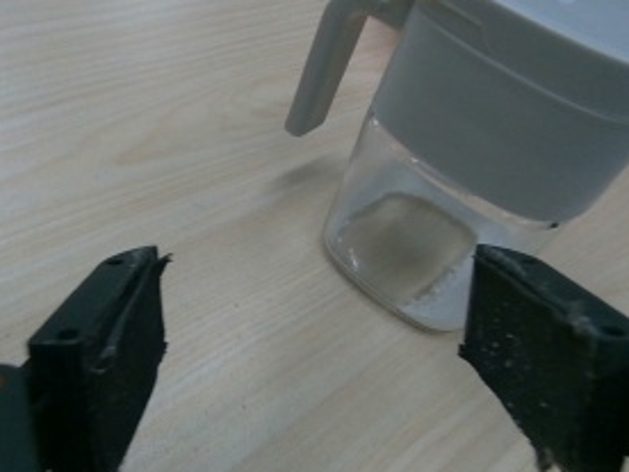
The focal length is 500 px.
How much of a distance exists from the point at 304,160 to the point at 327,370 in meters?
0.112

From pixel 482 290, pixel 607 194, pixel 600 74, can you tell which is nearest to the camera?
pixel 482 290

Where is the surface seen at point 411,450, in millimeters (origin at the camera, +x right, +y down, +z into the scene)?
(32, 71, 164)

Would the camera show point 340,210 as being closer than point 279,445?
No

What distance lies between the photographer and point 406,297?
19.5cm

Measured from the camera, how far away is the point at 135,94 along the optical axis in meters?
0.245

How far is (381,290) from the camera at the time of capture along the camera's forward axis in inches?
7.79

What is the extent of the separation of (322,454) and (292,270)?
0.072 metres

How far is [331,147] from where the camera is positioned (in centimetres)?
26.1

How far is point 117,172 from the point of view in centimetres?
20.7

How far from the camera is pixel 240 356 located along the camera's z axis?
0.167 m

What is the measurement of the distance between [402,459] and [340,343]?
0.144ft

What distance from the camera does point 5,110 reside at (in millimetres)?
212

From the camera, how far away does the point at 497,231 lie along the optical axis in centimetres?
17.2

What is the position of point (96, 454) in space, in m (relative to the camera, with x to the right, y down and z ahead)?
(-0.030, 0.030, 0.065)

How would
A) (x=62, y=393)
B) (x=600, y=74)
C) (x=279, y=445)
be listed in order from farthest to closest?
(x=279, y=445), (x=600, y=74), (x=62, y=393)

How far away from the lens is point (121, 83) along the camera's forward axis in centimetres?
24.8

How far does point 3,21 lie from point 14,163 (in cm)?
11.5

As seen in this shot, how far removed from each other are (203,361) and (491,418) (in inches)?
4.12

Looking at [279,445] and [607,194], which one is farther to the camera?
[607,194]

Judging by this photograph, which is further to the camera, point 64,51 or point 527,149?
point 64,51

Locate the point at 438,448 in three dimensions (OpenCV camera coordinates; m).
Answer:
(0.041, 0.071, 0.167)
